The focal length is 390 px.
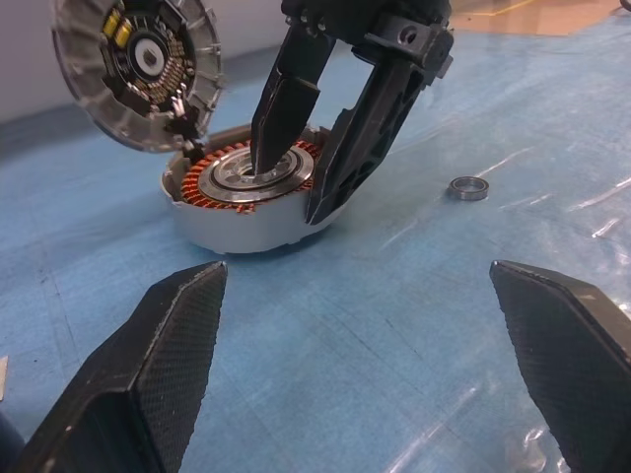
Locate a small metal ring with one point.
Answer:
(469,188)

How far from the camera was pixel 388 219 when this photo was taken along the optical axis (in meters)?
0.200

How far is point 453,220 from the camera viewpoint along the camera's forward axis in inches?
7.56

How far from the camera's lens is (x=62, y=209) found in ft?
0.874

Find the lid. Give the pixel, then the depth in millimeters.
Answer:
[134, 69], 195 millimeters

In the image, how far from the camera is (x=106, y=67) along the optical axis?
0.182 m

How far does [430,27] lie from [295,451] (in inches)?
5.74

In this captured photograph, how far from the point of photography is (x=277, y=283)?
17.2cm

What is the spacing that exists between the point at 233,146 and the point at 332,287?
0.118 metres

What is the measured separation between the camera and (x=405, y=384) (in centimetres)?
12.5

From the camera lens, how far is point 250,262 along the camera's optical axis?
0.186 metres

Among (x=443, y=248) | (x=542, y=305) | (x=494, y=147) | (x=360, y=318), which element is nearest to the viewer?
(x=542, y=305)

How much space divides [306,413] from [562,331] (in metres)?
0.079

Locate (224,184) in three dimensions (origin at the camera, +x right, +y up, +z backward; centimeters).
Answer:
(-4.6, 2.7, -19.6)

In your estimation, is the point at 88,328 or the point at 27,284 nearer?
the point at 88,328

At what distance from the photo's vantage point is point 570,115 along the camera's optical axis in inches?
10.71

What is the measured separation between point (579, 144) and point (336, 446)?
9.20 inches

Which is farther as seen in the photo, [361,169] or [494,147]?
[494,147]

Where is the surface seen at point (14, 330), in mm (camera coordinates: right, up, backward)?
(-137, -42, -175)
